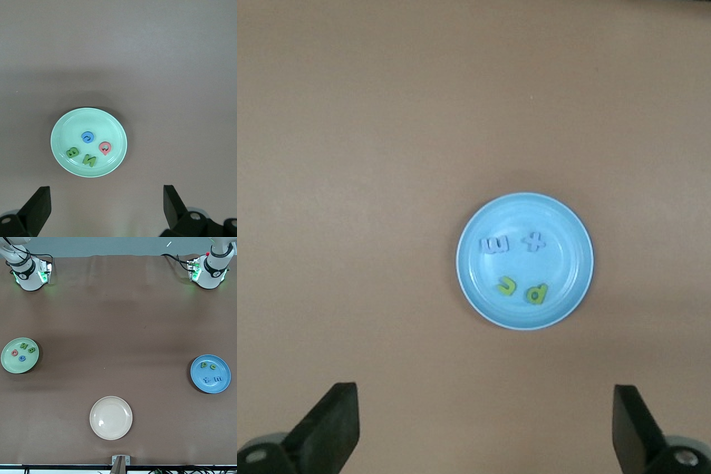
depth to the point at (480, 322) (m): 0.649
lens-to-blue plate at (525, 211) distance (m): 0.642
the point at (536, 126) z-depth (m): 0.653
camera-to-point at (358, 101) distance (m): 0.660
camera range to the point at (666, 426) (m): 0.640
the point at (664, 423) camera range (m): 0.640
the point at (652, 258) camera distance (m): 0.645
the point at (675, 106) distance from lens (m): 0.650
